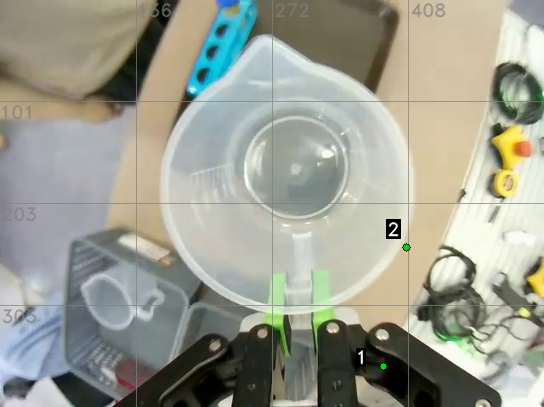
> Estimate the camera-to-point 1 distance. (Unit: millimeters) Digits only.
90
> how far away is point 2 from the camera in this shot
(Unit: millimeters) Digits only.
505
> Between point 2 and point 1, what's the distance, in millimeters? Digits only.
458
